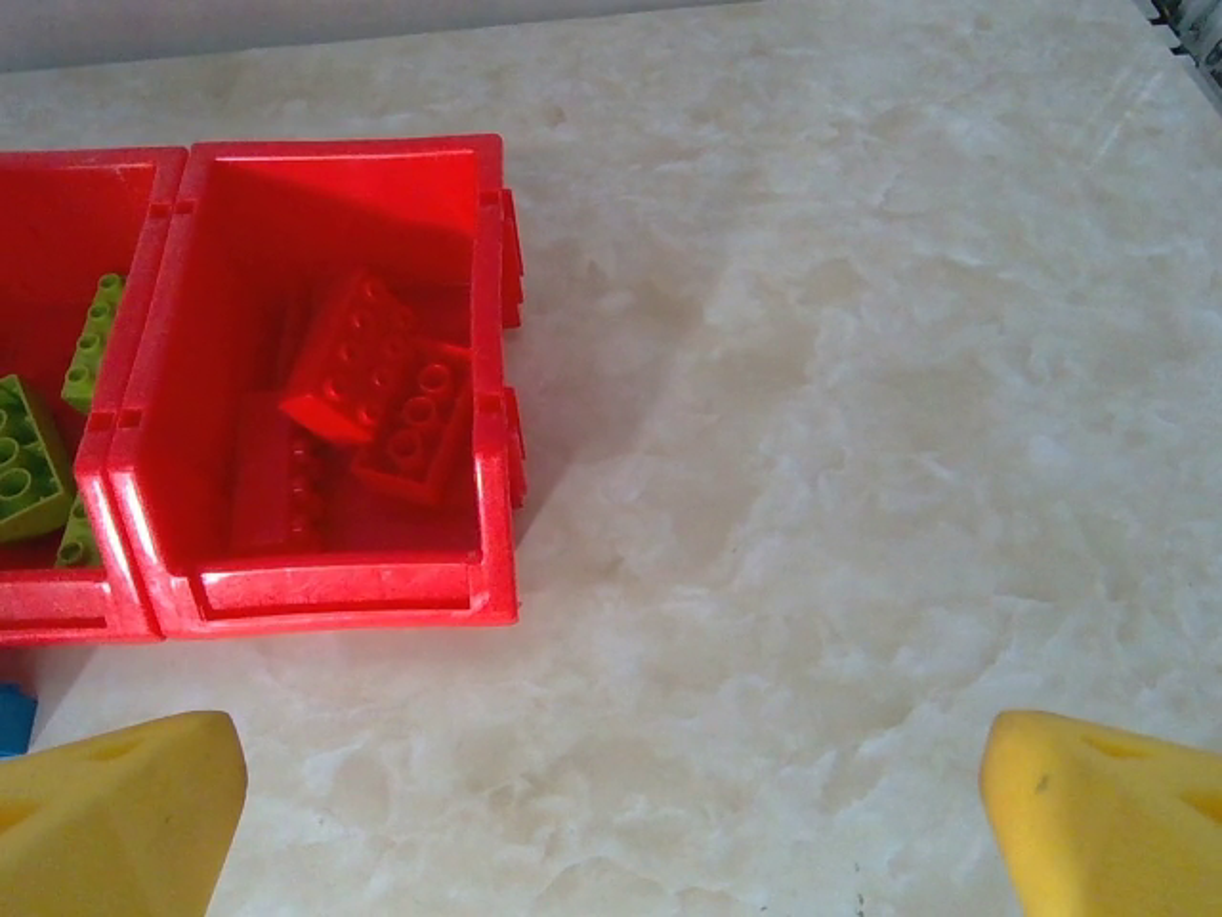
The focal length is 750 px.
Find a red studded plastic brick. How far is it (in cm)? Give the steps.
Pixel: (346, 377)
Opposite edges: (319, 434), (385, 287)
Size in the image = √((385 − 319)² + (434 − 287)²) = 161 px
Actual size ≈ 6.4 cm
Distance from the camera = focal length × actual size / size in the image = 750 × 6.4 / 161 = 29.8 cm
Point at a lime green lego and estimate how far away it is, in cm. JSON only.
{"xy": [35, 469], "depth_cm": 29.0}
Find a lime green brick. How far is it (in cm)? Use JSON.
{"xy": [79, 549], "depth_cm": 27.1}
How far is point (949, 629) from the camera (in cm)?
28.7
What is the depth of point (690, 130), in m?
0.405
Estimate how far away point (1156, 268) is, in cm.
36.7
